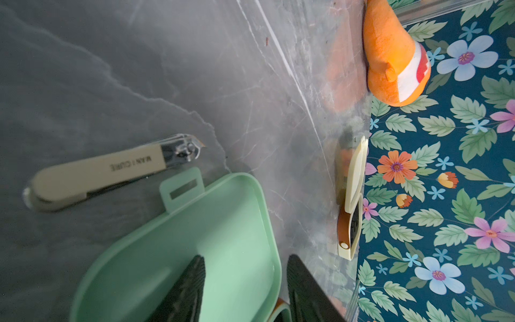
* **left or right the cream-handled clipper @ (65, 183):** left
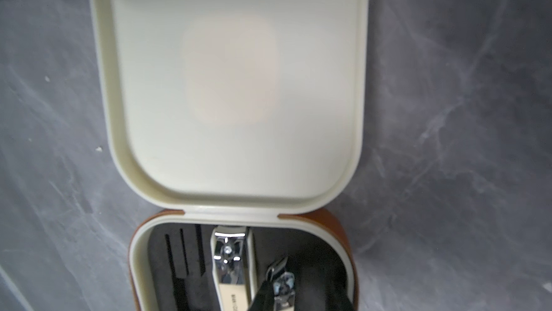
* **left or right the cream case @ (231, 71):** left
